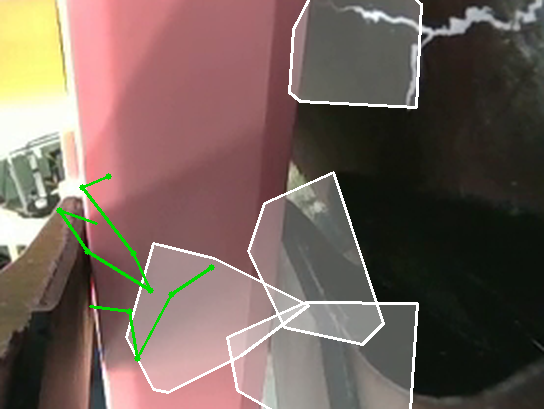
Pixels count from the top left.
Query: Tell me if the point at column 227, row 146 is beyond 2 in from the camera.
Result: Yep.
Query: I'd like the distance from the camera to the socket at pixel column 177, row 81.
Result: ~3.6 in.
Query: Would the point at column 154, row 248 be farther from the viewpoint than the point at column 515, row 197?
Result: Yep.
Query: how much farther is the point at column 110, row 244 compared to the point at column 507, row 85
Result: ~1.7 in.
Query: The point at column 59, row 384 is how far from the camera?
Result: ~3.7 in.
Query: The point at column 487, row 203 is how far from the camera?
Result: ~3.2 in.
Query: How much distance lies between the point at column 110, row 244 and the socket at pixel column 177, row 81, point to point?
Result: ~1.2 in.
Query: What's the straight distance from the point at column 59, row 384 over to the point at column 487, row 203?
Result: ~2.1 in.
